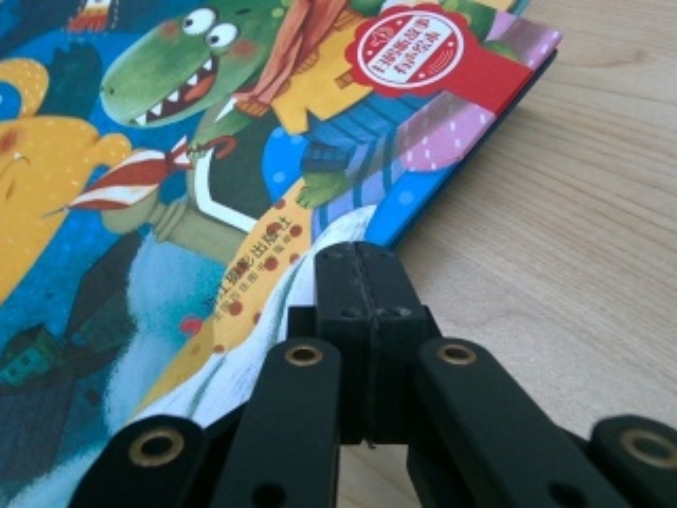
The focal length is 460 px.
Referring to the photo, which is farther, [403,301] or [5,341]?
[5,341]

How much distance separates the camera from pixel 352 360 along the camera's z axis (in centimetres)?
7.7

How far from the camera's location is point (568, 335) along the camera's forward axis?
13.9 cm

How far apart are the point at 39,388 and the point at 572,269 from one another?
17.2cm

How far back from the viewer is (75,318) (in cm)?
14.9

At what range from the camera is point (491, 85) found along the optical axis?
0.510 feet

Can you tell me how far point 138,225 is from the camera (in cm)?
16.1

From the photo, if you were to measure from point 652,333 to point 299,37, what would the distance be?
0.537 ft

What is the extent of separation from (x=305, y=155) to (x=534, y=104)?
9.0 centimetres

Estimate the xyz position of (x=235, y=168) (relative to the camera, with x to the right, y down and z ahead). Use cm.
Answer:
(-3.7, -3.1, 16.4)

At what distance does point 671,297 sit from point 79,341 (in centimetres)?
18.1

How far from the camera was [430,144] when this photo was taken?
151 millimetres

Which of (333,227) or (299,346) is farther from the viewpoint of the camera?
(333,227)

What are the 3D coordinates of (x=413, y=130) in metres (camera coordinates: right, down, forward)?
(0.025, -0.041, 0.155)

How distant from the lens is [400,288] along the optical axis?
84 millimetres

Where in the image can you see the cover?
[81,191]

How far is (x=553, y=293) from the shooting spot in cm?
14.5
